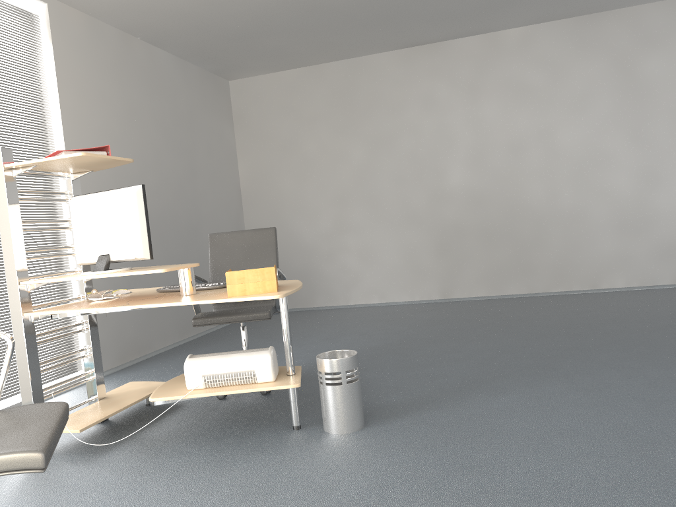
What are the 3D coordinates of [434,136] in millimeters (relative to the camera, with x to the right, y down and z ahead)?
(1117, -1362, 6807)

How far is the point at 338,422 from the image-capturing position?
9.31 ft

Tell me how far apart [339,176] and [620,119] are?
3.17 metres

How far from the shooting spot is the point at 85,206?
3.05m

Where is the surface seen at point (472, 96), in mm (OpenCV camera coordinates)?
(1528, -1783, 6657)

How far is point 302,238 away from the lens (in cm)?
734

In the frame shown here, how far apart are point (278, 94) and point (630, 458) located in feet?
19.8

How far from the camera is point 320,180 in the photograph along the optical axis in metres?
7.22

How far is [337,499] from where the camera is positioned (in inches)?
85.1

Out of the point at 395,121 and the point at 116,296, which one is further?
the point at 395,121

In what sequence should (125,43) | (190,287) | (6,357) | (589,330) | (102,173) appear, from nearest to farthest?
(6,357), (190,287), (589,330), (102,173), (125,43)

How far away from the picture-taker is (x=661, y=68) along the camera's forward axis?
20.1ft

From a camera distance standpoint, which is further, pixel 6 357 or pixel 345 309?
pixel 345 309

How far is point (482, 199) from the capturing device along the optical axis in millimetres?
6708

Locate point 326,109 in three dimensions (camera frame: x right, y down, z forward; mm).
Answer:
(-141, -1750, 7135)

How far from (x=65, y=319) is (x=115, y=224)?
6.34ft

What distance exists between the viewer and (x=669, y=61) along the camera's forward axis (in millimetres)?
6097

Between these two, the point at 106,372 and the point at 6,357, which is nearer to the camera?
the point at 6,357

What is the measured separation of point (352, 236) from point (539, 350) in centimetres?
342

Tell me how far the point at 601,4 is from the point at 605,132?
50.9 inches

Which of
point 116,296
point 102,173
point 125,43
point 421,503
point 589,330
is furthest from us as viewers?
point 125,43

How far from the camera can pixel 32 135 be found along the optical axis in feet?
14.2

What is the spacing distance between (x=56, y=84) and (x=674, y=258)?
6140mm
